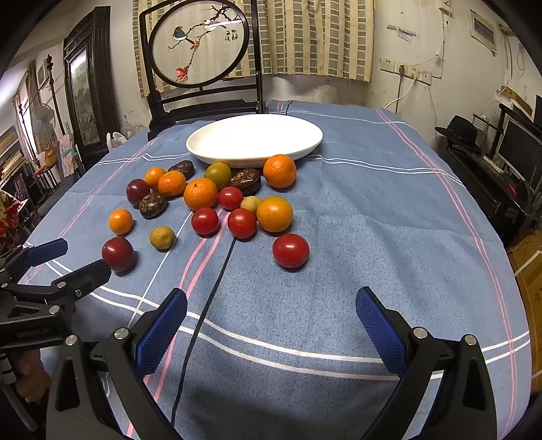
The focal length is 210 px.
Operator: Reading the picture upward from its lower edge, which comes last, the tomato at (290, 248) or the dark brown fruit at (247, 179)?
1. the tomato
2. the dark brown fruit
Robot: 2
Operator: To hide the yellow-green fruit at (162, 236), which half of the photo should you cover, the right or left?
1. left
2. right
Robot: 1
